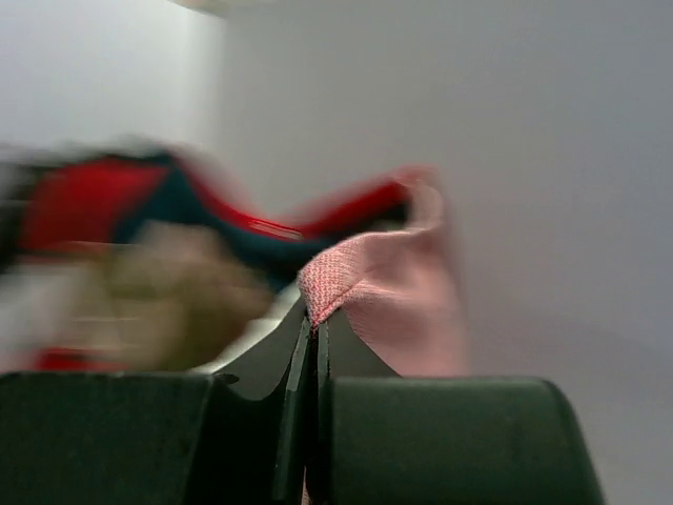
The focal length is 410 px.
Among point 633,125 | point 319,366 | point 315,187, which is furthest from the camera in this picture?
point 315,187

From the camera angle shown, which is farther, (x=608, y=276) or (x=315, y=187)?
(x=315, y=187)

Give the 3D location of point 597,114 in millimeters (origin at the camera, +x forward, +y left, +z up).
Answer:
(445, -285, 158)

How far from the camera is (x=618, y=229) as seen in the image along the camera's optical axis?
452 millimetres

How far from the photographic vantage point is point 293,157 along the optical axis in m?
0.681

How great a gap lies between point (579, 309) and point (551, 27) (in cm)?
32.6

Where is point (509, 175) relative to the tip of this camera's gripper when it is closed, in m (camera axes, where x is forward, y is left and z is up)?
(0.352, -0.217, 0.119)

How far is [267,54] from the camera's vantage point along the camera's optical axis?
693mm

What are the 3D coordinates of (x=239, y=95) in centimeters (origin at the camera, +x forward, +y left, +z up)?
(73.9, 17.6, 29.5)

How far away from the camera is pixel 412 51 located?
1.816ft

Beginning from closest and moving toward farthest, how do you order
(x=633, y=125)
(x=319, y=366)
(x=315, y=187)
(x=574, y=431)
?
(x=574, y=431) < (x=319, y=366) < (x=633, y=125) < (x=315, y=187)

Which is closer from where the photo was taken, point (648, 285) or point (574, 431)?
point (574, 431)

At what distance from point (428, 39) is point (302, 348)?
22.00 inches

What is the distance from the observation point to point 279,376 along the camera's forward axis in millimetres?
77

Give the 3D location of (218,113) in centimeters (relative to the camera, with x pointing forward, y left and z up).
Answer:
(77.4, 22.4, 27.5)

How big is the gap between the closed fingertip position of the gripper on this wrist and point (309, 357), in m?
0.058

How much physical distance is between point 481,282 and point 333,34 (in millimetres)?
426

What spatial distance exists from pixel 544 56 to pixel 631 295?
288 millimetres

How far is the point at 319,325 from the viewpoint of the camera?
11.1cm

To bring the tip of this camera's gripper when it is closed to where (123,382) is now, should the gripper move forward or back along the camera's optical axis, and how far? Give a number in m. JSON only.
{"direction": "back", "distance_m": 0.116}

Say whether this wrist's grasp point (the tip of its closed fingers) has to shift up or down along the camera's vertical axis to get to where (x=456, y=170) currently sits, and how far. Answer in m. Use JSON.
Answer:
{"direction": "up", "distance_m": 0.131}

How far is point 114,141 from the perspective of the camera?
2.428ft

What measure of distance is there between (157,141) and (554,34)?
69.9cm

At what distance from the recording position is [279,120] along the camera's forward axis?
693 mm

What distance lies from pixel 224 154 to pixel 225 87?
0.394ft

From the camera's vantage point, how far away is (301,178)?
2.217 ft

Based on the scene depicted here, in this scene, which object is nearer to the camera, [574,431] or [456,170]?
[574,431]
